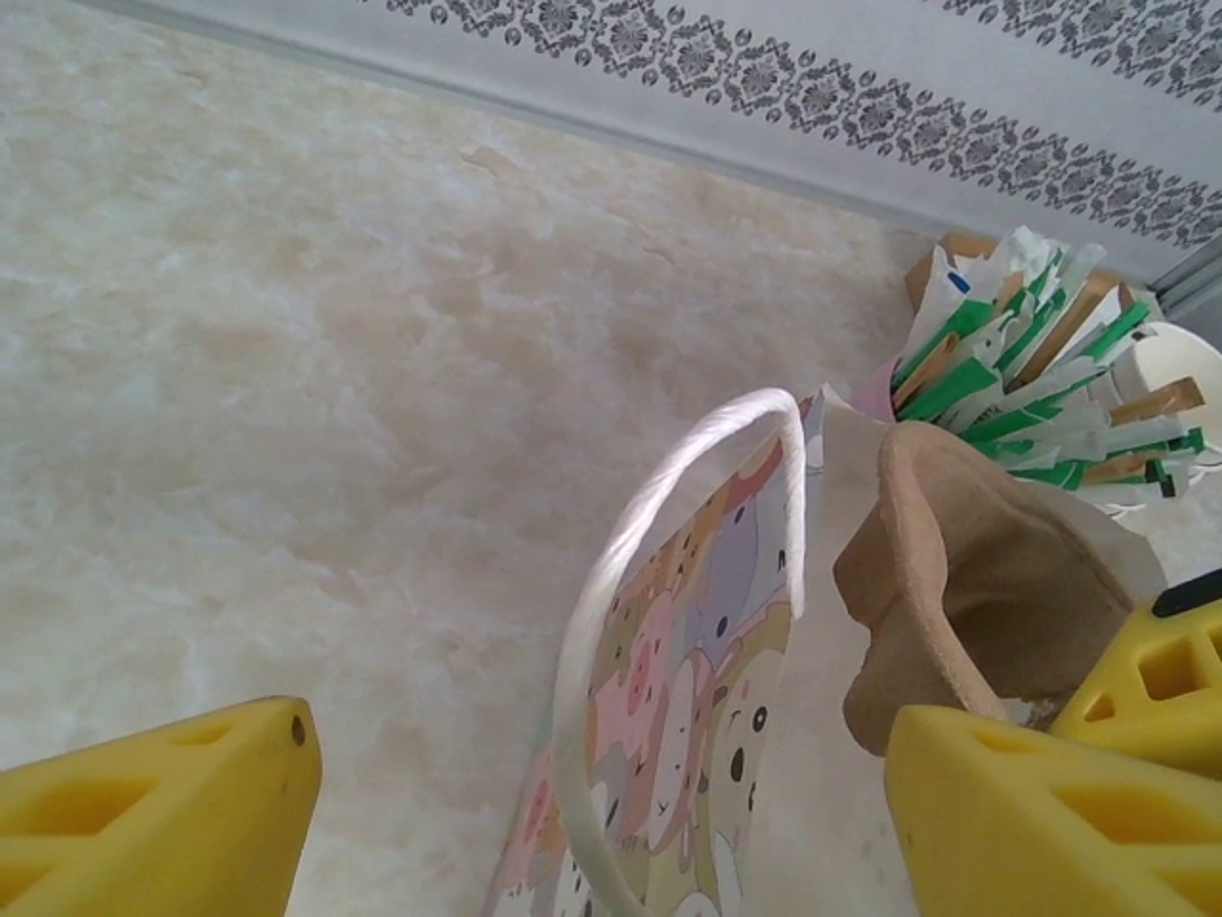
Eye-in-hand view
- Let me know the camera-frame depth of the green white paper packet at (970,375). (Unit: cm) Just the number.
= 31.0
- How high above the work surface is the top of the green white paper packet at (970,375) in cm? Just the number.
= 22.2
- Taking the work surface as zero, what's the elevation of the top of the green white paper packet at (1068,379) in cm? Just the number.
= 24.7
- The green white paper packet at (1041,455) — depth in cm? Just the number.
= 32.1
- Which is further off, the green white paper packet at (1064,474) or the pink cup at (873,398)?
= pink cup
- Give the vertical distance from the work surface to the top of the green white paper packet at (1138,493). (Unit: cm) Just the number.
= 21.6
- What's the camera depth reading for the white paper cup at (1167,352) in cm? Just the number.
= 42.4
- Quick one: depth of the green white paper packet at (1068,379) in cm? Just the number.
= 30.1
